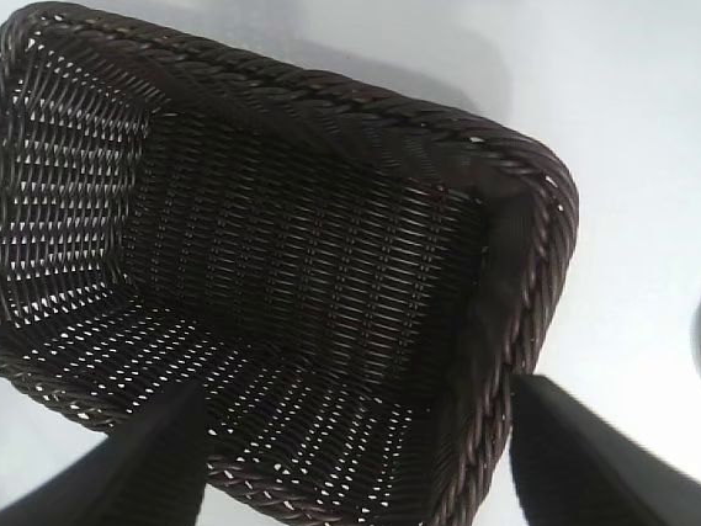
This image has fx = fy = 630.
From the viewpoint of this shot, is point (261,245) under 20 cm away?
Nope.
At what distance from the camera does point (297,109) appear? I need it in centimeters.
I'd estimate 27.6 cm.
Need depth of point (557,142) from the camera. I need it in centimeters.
Its depth is about 33.7 cm.
